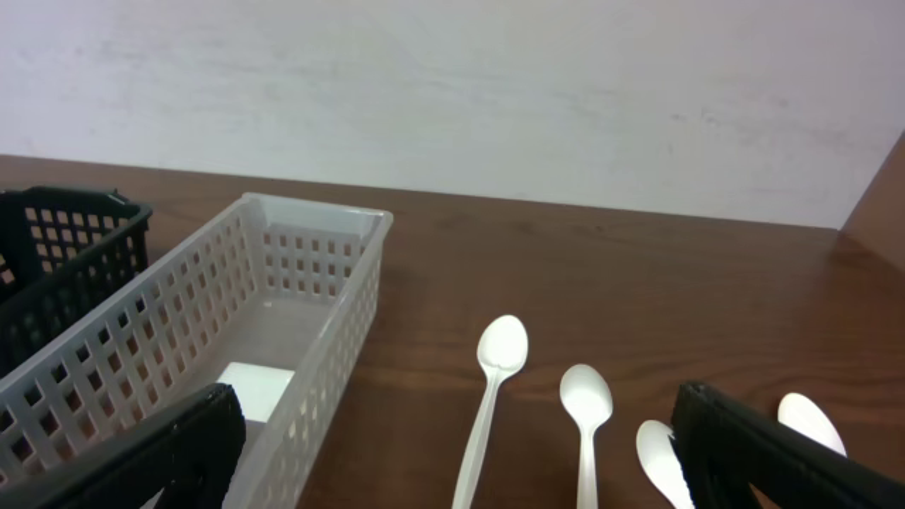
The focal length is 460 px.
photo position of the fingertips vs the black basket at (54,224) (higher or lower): lower
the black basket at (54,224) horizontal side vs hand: left
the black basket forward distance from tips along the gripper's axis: 25 centimeters
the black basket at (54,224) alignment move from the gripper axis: left by 30 centimeters, then down by 5 centimeters
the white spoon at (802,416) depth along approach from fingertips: 17 centimeters
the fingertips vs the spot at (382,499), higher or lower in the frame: higher
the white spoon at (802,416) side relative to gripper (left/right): right
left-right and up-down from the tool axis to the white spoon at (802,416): right by 25 centimeters, then down by 17 centimeters
